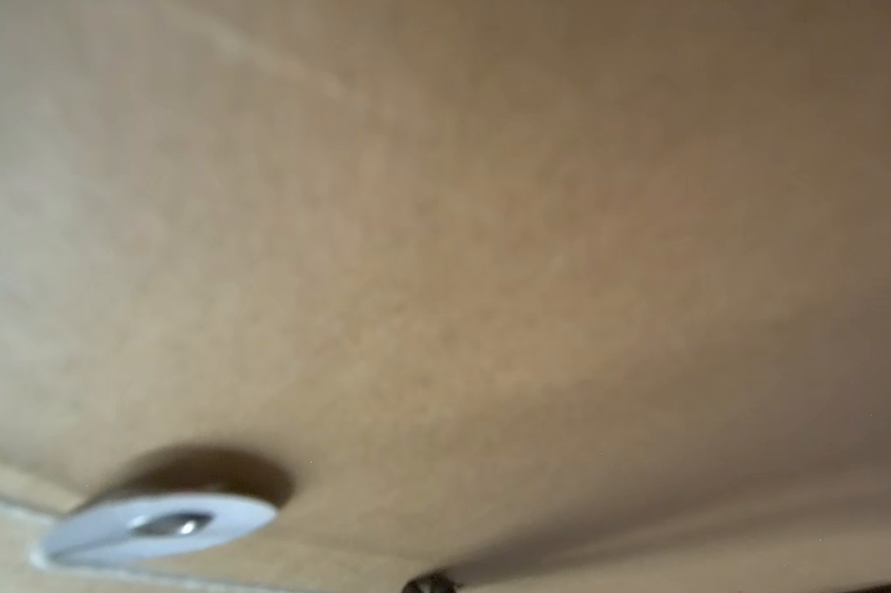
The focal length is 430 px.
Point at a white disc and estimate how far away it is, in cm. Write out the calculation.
Pixel: (136, 528)
Edge pixels: (38, 544), (273, 506)
Size in pixels = sqrt((273 - 38)^2 + (544 - 506)^2) = 238 px
Actual size: about 3.4 cm
Depth = focal length * actual size / size in pixels = 430 * 3.4 / 238 = 6.1 cm
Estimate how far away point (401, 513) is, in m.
0.073
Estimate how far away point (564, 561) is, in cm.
9.6
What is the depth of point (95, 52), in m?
0.031
